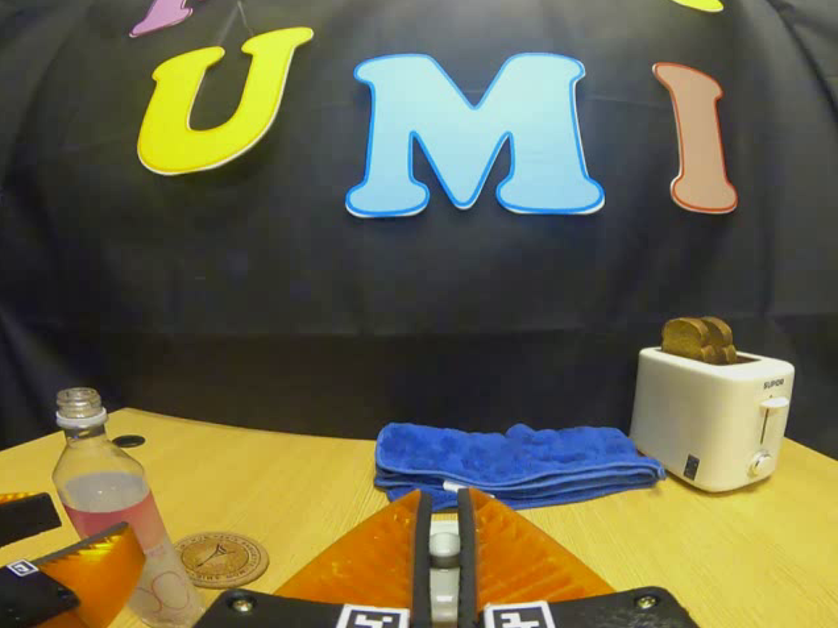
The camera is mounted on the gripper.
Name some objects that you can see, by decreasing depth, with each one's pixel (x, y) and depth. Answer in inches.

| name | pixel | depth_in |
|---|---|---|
| brown letter I | [701, 184] | 22.8 |
| blue letter M | [529, 105] | 22.6 |
| yellow letter U | [167, 144] | 21.5 |
| blue towel | [522, 468] | 17.6 |
| white toaster | [714, 428] | 14.2 |
| round wooden coaster | [216, 560] | 10.0 |

